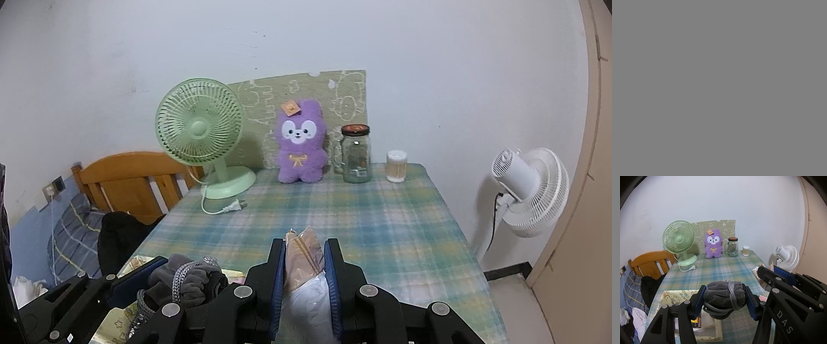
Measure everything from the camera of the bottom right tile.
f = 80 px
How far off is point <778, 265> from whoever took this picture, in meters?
0.690 meters, roughly.
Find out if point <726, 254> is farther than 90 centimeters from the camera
No.
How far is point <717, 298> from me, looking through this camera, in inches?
3.6 inches, roughly.
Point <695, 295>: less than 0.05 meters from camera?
No.
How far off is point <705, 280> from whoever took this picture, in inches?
About 16.1 inches.
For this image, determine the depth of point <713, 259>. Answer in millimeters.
Maybe 585 millimeters.
